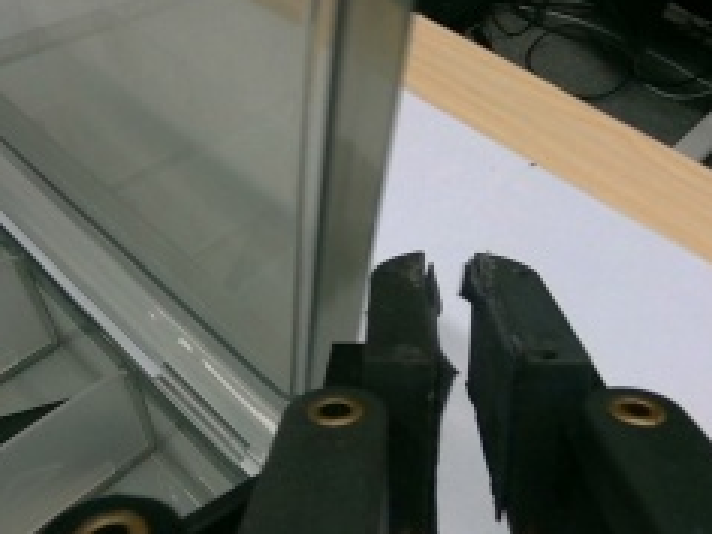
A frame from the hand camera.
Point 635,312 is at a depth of 23.9 cm.
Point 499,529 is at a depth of 18.2 cm.
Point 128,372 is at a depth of 16.0 cm.
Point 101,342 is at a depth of 16.9 cm.
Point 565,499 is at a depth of 7.8 cm.
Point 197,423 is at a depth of 15.2 cm.
